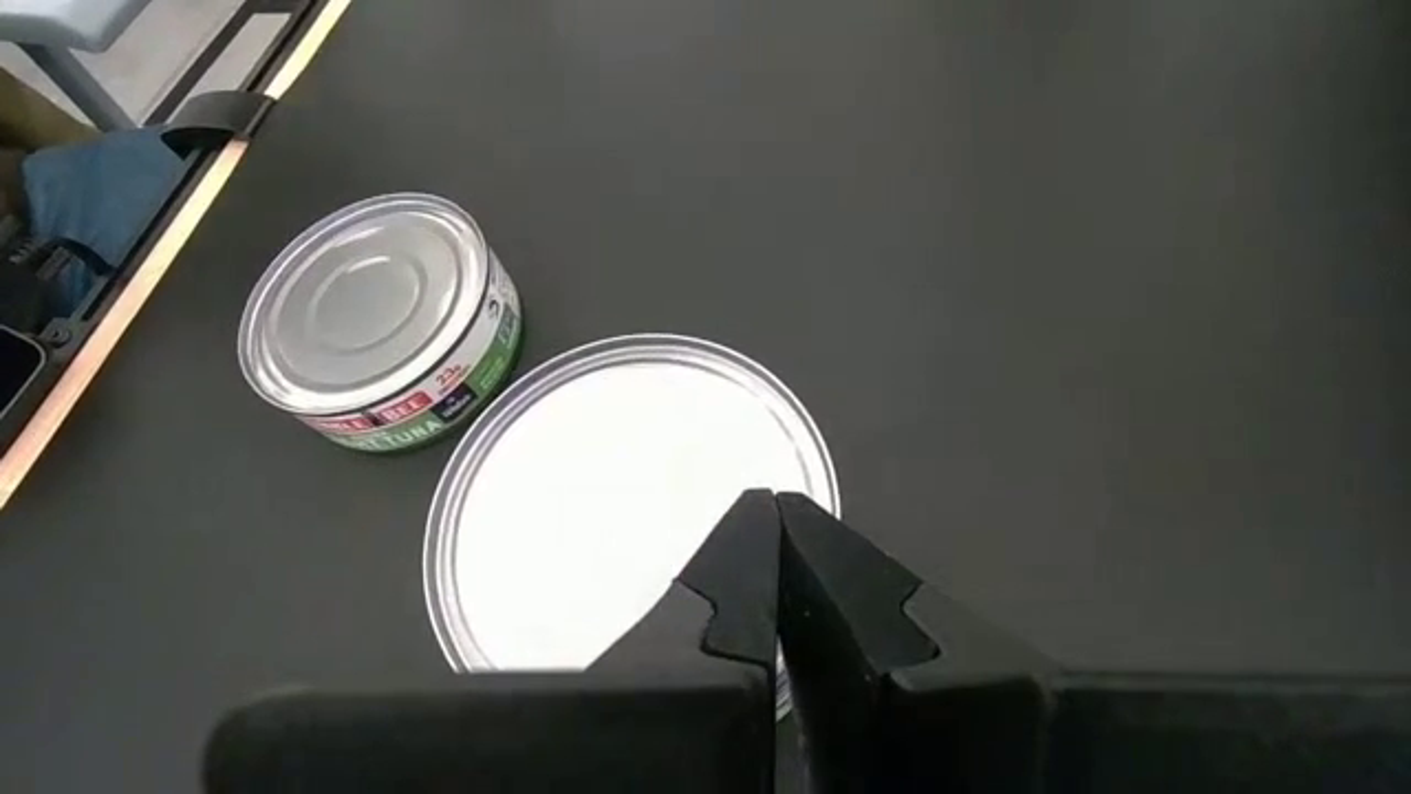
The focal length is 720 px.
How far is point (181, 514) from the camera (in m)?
0.243
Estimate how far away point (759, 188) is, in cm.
26.5
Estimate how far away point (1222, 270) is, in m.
0.216
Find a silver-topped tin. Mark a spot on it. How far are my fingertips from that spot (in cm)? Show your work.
Where the fingertips would meet: pixel (778, 523), depth ≈ 10.9 cm
Silver-topped tin: pixel (380, 320), depth ≈ 22.4 cm
Ahead = object depth − fingertip depth = 22.4 − 10.9 = 11.5 cm
Right of the fingertips ≈ -11.4 cm
Down from the fingertips ≈ -4.4 cm
Distance = √(ahead² + right² + down²) = √(11.5² + (-11.4)² + (-4.4)²) = 16.8 cm
